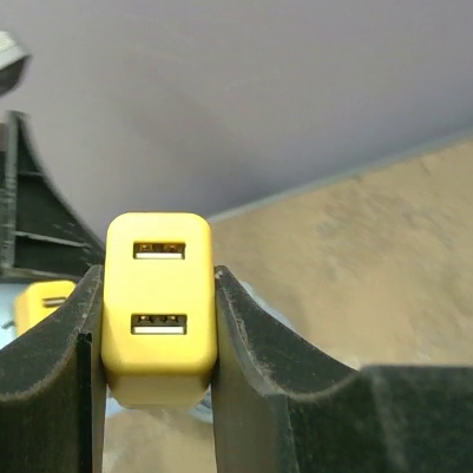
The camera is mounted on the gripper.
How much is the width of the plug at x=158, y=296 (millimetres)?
Maybe 24 millimetres.
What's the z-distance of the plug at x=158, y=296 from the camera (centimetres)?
Approximately 11.2 centimetres.
